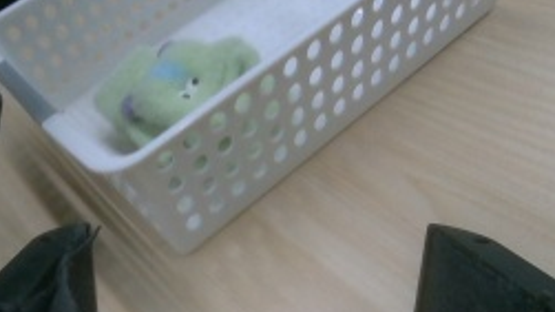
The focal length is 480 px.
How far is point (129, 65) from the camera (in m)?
0.31
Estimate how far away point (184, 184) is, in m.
0.22
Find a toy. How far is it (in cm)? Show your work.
Location: (169, 78)
Edges: (109, 119), (219, 40)
Size in the image = sqrt((219 - 109)^2 + (119 - 40)^2) = 135 px
True size ≈ 8.5 cm
Distance = focal length * true size / size in the image = 480 * 8.5 / 135 = 30.2 cm
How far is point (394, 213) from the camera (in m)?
0.24
